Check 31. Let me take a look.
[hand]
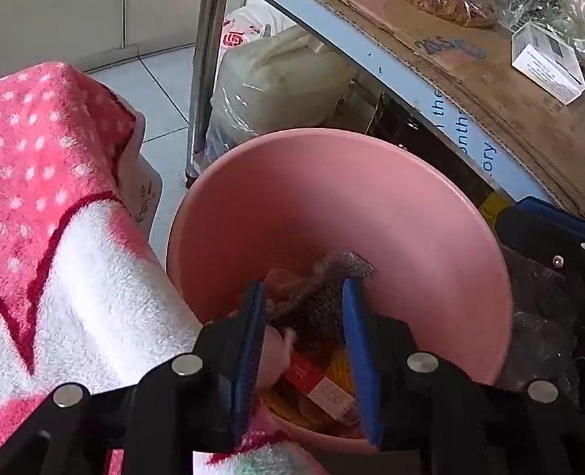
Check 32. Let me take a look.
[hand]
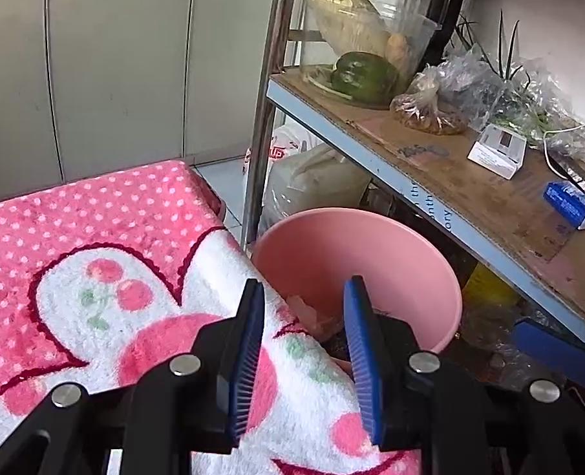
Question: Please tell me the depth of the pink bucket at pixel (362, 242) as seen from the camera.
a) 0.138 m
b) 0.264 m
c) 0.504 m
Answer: c

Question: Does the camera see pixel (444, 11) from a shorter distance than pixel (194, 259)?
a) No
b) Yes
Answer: a

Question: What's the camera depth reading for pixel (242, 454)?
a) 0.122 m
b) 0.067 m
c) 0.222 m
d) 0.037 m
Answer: c

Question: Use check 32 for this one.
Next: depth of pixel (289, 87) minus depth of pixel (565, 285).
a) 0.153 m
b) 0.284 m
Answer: b

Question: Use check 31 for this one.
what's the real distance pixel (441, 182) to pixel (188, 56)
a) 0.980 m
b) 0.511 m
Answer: a

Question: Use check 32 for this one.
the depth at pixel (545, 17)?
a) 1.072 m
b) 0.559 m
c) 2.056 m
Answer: b

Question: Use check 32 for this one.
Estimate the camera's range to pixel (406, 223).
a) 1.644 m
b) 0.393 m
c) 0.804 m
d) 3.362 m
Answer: c

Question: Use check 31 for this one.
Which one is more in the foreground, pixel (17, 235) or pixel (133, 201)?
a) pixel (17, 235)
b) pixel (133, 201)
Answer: a

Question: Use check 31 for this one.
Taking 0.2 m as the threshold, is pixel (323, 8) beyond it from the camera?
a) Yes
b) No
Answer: a

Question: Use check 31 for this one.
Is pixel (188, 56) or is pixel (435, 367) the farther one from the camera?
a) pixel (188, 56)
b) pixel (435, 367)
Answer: a

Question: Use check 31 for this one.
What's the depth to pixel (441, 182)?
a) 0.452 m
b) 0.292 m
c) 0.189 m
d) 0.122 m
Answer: b

